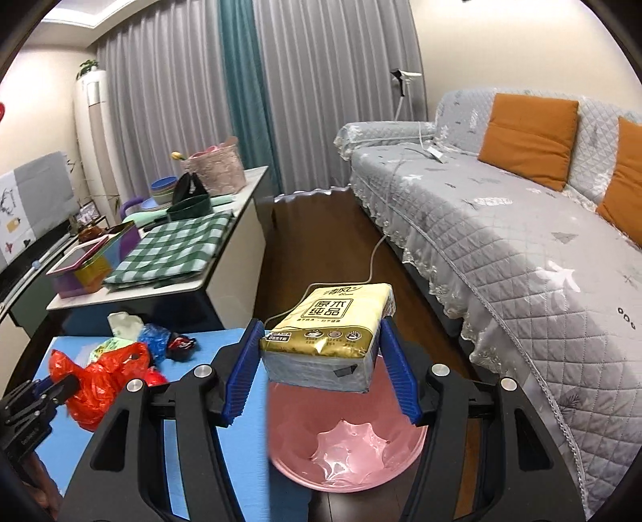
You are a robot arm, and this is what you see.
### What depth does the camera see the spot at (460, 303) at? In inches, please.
20.4 inches

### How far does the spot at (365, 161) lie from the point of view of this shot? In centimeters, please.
118.3 centimeters

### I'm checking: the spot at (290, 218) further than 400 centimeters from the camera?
No

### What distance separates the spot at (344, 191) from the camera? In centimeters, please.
212.5 centimeters

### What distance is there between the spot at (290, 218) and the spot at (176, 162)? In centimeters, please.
126.1 centimeters

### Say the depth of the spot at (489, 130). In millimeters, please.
826 millimeters

